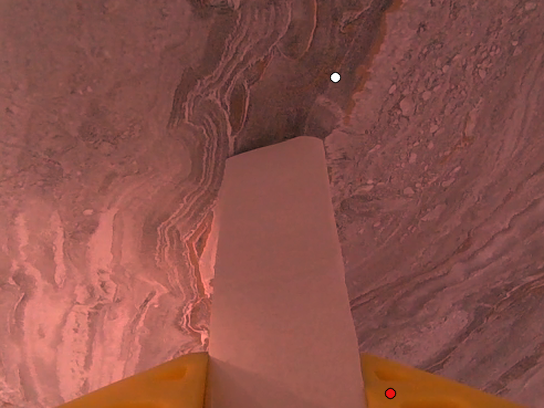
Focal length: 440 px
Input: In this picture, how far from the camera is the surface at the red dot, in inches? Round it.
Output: 3 inches.
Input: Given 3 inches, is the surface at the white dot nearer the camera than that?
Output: No.
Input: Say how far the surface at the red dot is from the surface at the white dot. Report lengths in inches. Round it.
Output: 4 inches.
